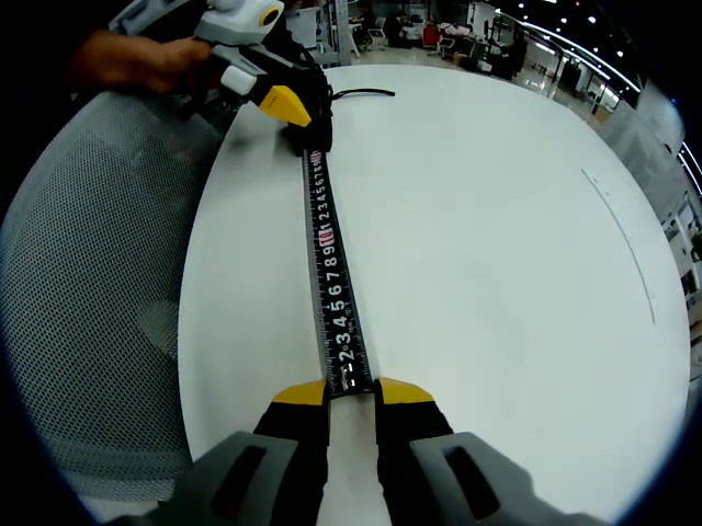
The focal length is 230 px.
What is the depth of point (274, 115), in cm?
16.3
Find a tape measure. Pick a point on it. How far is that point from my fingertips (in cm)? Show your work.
Where the fingertips would meet: at (362, 376), depth ~ 12.5 cm
Tape measure: at (340, 334), depth ~ 12.8 cm
Ahead = object depth - fingertip depth = 12.8 - 12.5 = 0.3 cm
Right of the fingertips ~ -1.3 cm
Down from the fingertips ~ -2.5 cm
Distance = sqrt(ahead**2 + right**2 + down**2) = sqrt(0.3**2 + (-1.3)**2 + (-2.5)**2) = 2.8 cm
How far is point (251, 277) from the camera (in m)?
0.16
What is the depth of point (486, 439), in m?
0.10
